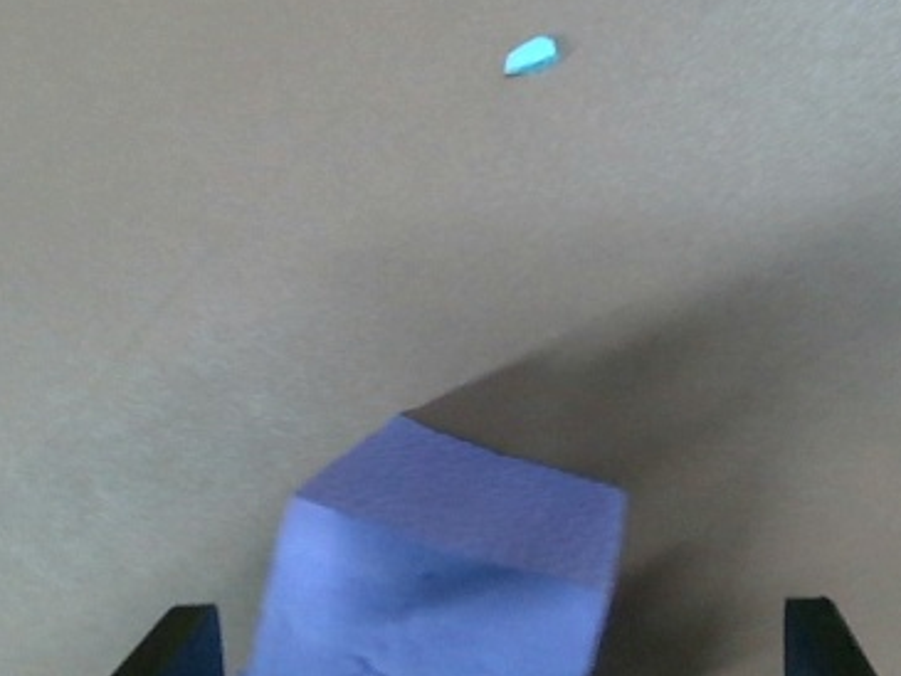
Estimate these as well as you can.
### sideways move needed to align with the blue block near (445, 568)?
1.1 cm to the left

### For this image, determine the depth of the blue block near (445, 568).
16.6 cm

